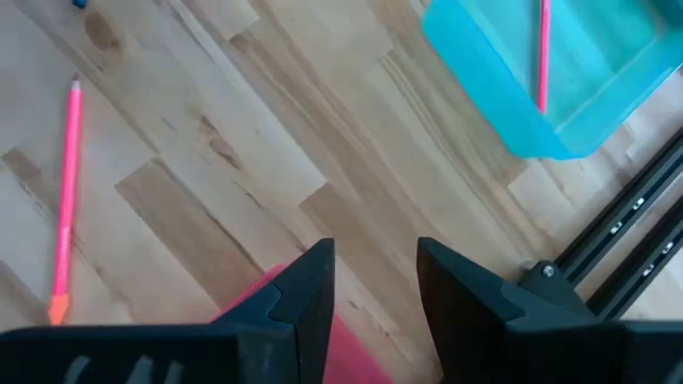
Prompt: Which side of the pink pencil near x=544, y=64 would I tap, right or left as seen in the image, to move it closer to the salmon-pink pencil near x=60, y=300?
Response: Right

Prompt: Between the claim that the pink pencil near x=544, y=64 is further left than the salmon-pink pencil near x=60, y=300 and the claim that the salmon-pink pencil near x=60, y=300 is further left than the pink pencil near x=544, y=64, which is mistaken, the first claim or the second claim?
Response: The first claim

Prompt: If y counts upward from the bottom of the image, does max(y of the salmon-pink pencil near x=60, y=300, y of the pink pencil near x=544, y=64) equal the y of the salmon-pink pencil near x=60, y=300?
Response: No

